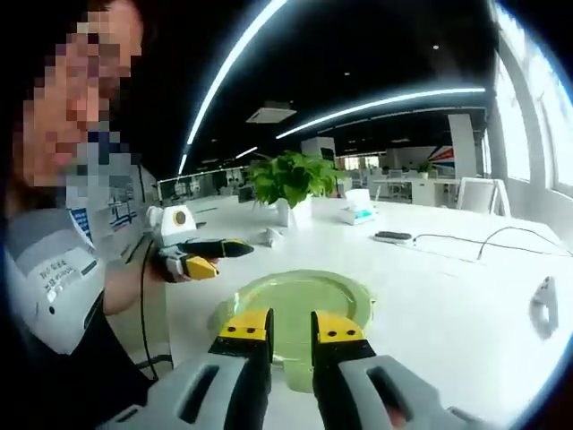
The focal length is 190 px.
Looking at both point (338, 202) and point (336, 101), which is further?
point (336, 101)

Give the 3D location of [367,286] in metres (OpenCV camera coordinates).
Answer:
(0.136, 0.125, 0.330)

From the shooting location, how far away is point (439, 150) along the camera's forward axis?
377.3cm

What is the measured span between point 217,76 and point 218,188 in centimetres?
377.7

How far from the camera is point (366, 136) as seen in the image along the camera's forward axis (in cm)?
479.3

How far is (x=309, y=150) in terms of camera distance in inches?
202.65

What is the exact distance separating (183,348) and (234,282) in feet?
0.680

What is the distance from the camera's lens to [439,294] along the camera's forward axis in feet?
0.818

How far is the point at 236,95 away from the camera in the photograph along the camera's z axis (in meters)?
2.713

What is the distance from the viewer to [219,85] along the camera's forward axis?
2111 mm

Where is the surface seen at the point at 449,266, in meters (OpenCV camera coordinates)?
(0.349, 0.104, 0.318)

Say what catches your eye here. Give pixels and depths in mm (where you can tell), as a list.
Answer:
- cable (441, 237)
- potted plant (286, 180): 675 mm
- green-tinted lid (300, 300): 217 mm
- person (63, 287)
- white table (448, 296): 234 mm
- tissue box (358, 211): 708 mm

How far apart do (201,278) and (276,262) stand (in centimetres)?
28.7

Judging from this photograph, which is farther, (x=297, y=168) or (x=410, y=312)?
(x=297, y=168)

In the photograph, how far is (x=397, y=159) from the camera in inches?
182.58

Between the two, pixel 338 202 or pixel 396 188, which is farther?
pixel 396 188

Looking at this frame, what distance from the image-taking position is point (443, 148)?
3.642 m

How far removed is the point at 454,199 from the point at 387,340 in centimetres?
378.2
